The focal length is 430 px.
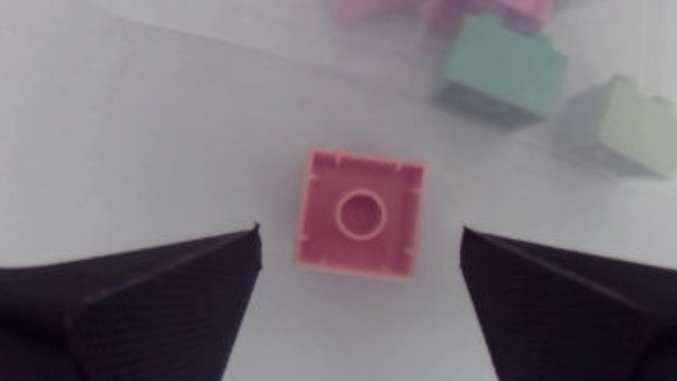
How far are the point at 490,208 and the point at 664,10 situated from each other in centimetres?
12.4

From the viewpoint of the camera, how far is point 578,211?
129 mm

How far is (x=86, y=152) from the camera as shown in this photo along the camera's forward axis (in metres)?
0.134

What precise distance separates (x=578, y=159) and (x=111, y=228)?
162mm

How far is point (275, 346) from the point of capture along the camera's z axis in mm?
129

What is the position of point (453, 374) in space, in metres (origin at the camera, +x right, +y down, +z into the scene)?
(0.036, 0.062, 0.127)

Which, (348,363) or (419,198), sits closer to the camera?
(419,198)

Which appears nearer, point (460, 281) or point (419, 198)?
point (419, 198)

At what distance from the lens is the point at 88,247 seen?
0.132 m

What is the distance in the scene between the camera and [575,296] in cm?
6.2

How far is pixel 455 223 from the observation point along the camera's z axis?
0.427 ft

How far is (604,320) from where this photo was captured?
0.174ft

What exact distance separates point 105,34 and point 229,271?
108mm

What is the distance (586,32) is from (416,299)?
116 mm

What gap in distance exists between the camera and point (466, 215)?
0.130 metres

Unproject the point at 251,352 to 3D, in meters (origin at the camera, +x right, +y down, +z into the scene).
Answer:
(-0.028, 0.053, 0.129)

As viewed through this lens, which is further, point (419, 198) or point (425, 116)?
point (425, 116)

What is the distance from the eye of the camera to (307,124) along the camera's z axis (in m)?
0.133

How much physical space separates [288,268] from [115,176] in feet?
0.222

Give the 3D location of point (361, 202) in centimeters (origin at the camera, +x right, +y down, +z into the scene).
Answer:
(0.6, 0.3, 11.1)

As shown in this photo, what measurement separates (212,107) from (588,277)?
11.8 centimetres
